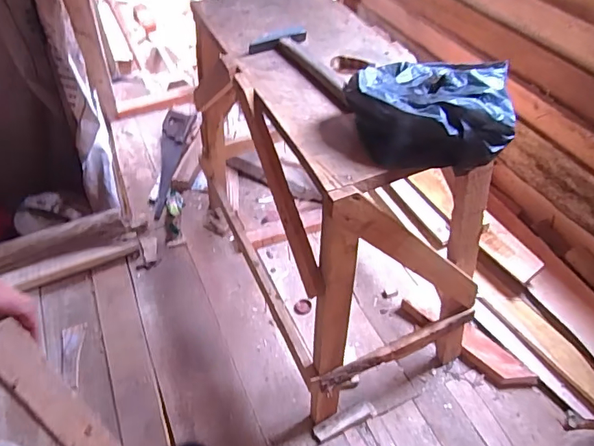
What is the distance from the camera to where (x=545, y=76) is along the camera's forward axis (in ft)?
3.715

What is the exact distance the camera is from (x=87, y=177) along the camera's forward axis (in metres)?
1.529

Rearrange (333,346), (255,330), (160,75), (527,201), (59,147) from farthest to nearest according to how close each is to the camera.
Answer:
(160,75) → (59,147) → (527,201) → (255,330) → (333,346)

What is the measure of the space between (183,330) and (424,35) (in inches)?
47.24

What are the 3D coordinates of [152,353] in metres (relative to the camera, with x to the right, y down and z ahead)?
(-0.344, 0.312, 1.110)

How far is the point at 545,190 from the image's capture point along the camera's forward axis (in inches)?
48.90

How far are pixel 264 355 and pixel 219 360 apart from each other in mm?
112

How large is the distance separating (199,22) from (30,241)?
32.00 inches

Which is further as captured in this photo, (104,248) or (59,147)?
(59,147)

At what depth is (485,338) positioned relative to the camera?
1.092m

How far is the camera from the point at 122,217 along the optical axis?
136.6 cm

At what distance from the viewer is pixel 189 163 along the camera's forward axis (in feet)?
5.035

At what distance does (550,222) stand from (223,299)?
906 millimetres

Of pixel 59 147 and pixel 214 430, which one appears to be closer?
pixel 214 430

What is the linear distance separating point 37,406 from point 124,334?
0.845 meters

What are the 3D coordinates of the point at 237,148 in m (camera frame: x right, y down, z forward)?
(-0.170, -0.213, 1.336)

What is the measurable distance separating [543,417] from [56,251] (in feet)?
4.181

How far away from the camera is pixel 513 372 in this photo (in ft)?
3.399

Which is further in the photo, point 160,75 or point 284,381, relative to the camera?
point 160,75

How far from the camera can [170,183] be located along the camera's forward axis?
150.7 cm

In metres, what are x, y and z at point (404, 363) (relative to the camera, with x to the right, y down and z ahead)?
(0.253, 0.330, 1.089)

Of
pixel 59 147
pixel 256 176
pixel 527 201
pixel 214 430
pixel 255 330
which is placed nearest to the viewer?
pixel 214 430

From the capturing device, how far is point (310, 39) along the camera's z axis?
87.6 centimetres
